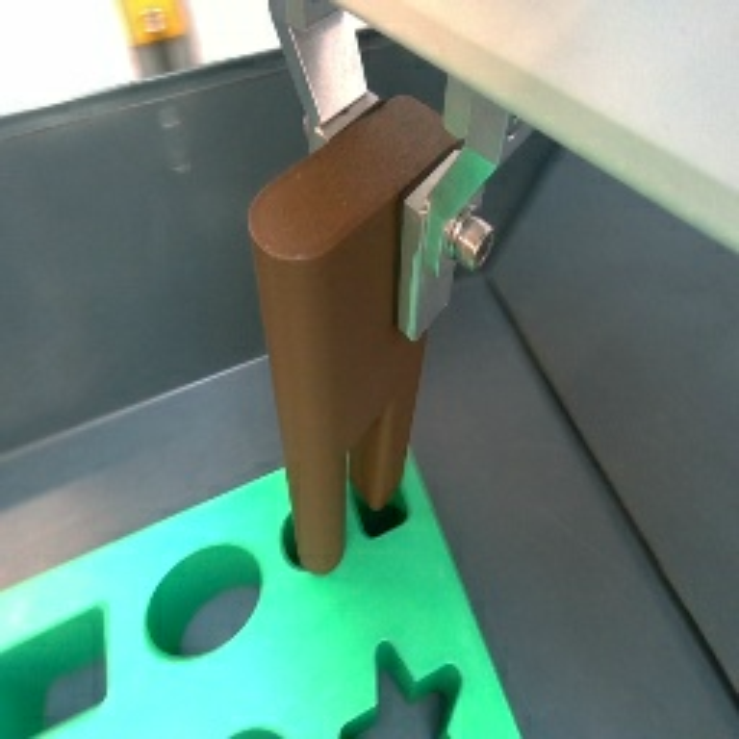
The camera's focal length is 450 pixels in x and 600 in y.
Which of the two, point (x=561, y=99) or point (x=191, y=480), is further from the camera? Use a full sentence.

Given point (x=561, y=99) and point (x=191, y=480), the farther one from the lens is point (x=191, y=480).

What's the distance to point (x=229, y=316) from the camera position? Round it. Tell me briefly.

The depth at point (x=229, y=316) is 32 cm.

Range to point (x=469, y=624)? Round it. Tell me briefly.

The camera sees point (x=469, y=624) at a depth of 21 cm.

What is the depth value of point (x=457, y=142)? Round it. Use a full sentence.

Seen from the camera, point (x=457, y=142) lies at a depth of 12 cm.

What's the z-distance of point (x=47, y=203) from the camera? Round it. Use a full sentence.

From the viewpoint of this photo, point (x=47, y=203) is 25 cm away.

